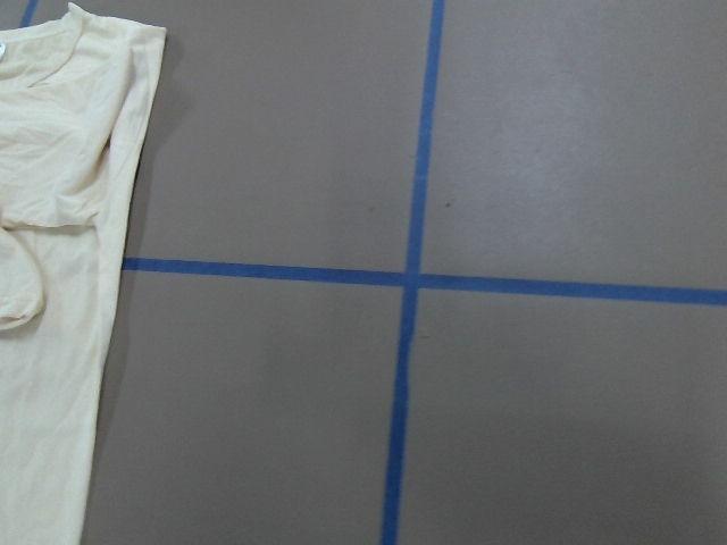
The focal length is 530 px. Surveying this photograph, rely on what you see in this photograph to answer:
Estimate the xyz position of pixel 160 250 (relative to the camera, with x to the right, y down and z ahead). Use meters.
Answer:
(-0.153, -0.015, 0.393)

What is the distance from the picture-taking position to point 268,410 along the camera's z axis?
1.109ft

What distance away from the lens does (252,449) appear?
332mm

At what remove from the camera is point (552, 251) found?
342 mm

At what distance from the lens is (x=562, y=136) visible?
36.8 centimetres

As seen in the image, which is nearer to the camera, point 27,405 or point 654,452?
point 654,452

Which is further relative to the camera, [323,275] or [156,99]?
[156,99]

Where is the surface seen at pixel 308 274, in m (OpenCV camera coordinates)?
(-0.039, 0.002, 0.366)

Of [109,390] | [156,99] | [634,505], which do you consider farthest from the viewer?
[156,99]

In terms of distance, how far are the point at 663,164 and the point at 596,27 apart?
123mm

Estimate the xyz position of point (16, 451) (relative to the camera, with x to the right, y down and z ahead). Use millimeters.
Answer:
(-237, 123, 355)

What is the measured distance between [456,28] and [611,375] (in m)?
0.28

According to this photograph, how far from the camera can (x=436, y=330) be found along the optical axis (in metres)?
0.34

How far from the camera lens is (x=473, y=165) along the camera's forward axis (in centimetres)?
37.3

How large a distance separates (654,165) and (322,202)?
228mm

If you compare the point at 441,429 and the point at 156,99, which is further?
the point at 156,99

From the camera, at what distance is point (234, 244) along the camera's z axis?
384mm

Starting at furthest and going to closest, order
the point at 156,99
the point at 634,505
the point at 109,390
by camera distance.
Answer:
the point at 156,99
the point at 109,390
the point at 634,505

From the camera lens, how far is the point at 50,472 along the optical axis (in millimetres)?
347

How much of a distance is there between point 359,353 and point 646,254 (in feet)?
0.63

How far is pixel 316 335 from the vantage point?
35.0 centimetres

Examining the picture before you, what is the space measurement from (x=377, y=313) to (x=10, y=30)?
1.531 feet

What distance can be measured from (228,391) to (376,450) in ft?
0.34
